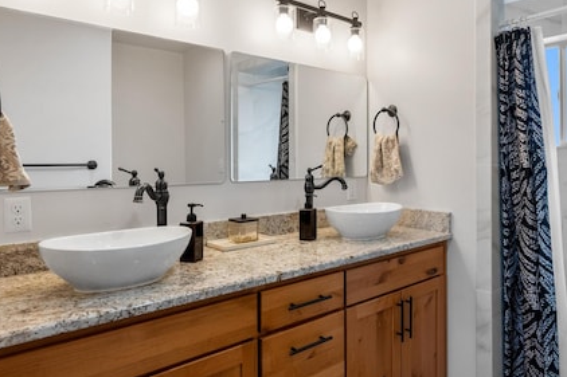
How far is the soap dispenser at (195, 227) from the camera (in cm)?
167.5
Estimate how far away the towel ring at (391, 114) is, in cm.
256.4
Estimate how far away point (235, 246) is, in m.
1.913
